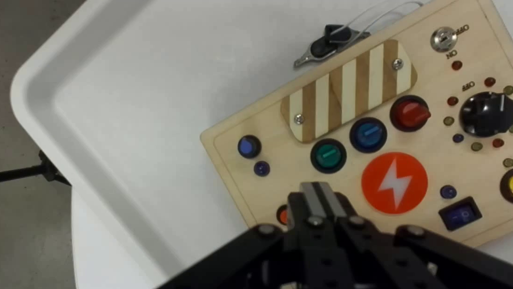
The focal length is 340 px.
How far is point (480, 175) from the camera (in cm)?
21.1
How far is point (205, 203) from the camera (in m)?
0.271
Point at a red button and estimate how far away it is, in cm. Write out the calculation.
Position in the image: (412, 113)
Endpoints: (401, 103), (422, 125)
Span in the image = √((422 − 401)² + (125 − 103)²) = 30 px
Physical span ≈ 1.8 cm
Distance from the camera = focal length × physical span / span in the image = 340 × 1.8 / 30 = 20.4 cm
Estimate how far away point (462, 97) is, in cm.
20.8
